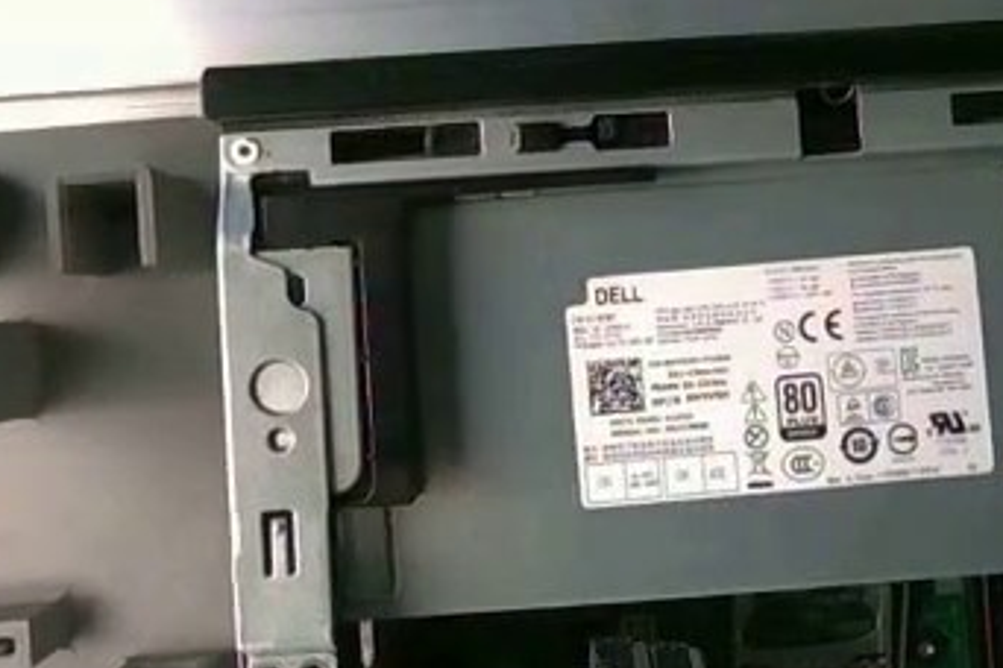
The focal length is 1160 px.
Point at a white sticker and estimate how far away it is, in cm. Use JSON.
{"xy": [790, 376], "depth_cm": 21.6}
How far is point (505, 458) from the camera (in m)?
0.214
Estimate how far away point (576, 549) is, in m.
0.214
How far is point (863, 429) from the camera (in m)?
0.215
